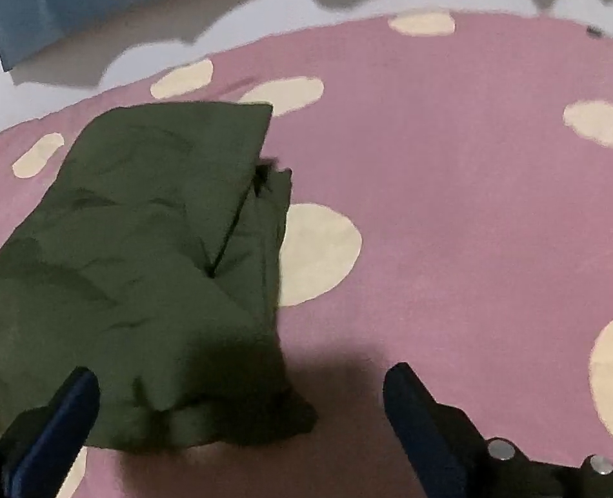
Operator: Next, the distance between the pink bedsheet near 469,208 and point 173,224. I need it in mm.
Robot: 207 mm.
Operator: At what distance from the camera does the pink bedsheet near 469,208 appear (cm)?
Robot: 27.4 cm.
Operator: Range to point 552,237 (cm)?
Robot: 24.1 cm.
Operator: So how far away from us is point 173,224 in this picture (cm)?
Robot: 22.9 cm.
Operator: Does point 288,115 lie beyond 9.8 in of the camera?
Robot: Yep.
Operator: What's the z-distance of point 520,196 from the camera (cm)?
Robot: 27.0 cm.
